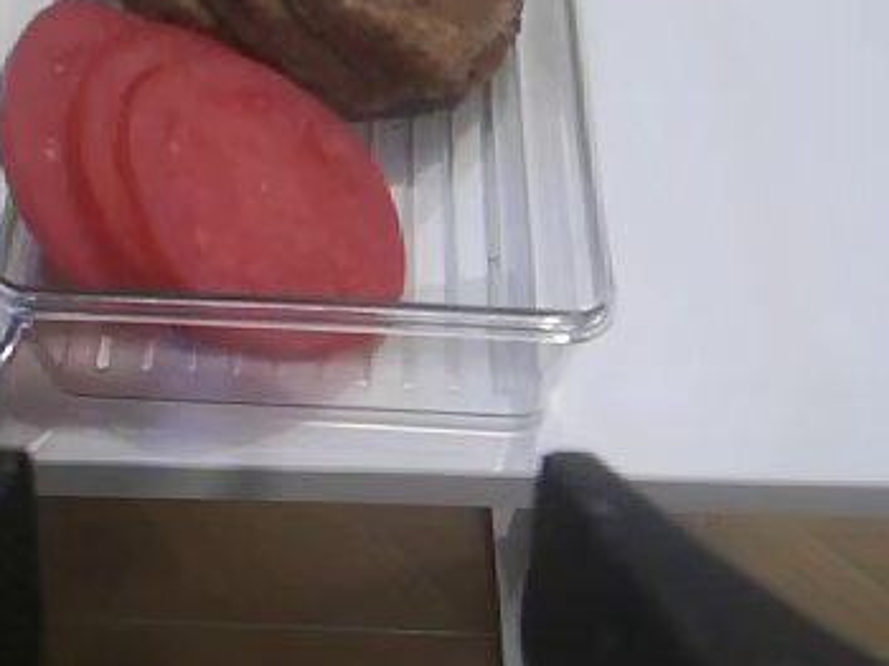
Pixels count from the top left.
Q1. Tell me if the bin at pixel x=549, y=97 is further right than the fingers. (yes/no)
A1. yes

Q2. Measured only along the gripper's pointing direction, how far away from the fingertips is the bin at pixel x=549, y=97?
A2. 0.247 metres

